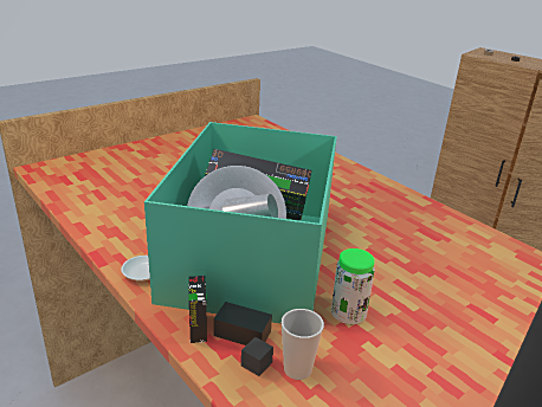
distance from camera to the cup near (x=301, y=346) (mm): 796
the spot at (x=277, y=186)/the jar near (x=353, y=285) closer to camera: jar near (x=353, y=285)
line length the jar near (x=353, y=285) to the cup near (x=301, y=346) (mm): 168
